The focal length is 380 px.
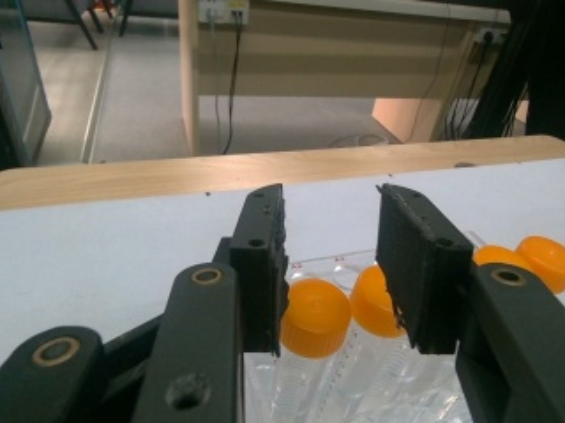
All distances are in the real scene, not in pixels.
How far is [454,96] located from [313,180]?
5.181ft

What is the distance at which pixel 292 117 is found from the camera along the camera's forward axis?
88.06 inches

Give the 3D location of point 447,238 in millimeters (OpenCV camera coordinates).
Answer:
(33, 5, 76)

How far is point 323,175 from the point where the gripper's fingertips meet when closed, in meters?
0.334

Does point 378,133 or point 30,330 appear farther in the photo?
point 378,133

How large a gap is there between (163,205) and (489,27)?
176.6cm

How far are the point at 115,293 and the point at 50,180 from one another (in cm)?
19.1

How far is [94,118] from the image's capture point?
1.969 meters

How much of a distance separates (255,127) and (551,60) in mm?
1327

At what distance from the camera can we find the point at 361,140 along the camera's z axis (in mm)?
2097

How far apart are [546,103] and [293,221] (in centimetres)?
136.1

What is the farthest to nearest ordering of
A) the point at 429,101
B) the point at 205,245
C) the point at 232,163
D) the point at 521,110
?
the point at 429,101 → the point at 521,110 → the point at 232,163 → the point at 205,245

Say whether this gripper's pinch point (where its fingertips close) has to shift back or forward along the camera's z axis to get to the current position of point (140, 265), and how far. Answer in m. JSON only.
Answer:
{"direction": "forward", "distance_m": 0.165}

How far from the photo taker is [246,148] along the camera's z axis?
185.9 centimetres

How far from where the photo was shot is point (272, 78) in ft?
4.958

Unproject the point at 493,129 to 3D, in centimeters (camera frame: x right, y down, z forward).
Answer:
(81.9, -31.9, 145.8)

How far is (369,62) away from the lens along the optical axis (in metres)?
1.565

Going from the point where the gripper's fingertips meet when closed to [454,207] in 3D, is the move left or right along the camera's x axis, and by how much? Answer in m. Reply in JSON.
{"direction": "right", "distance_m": 0.162}

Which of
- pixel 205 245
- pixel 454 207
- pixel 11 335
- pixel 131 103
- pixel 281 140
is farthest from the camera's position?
pixel 131 103

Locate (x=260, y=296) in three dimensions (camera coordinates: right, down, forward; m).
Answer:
(-0.004, 0.017, 0.078)

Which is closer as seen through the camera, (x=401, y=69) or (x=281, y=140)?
(x=401, y=69)

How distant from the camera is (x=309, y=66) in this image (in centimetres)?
151.8

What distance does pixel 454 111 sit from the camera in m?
1.784

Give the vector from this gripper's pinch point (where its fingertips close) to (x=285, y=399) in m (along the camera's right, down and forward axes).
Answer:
(-0.012, 0.064, 0.022)

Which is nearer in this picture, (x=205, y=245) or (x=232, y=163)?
(x=205, y=245)

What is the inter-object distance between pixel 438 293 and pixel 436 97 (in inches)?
73.26

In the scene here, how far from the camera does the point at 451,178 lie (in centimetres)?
43.1
